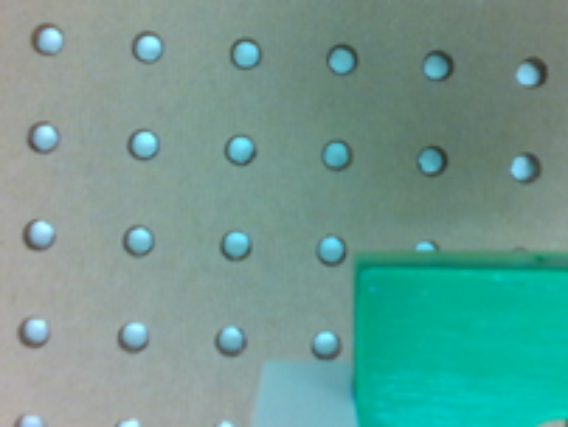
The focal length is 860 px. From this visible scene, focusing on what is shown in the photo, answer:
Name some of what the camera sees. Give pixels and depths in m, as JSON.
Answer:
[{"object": "bright green block", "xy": [566, 377], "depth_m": 0.121}, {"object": "pegboard", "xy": [167, 110], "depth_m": 0.226}]

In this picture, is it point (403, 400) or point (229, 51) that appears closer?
point (403, 400)

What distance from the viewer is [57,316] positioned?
231 millimetres

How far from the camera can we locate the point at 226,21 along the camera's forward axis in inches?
8.80

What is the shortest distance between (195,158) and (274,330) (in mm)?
50

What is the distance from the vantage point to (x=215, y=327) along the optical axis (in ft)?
0.76

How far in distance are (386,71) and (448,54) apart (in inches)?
0.67

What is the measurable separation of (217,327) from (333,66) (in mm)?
75

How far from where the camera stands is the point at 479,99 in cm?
22.4

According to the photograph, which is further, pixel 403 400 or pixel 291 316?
pixel 291 316

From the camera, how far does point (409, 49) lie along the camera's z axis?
0.733 ft

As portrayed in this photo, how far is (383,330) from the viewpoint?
12.3cm

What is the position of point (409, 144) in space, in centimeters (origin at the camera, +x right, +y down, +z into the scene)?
(3.3, -1.8, 22.6)

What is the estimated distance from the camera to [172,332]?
23.1 cm

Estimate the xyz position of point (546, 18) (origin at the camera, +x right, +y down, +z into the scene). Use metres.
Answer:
(0.069, -0.052, 0.222)

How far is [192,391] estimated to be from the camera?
9.15 inches

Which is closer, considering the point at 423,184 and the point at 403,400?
the point at 403,400
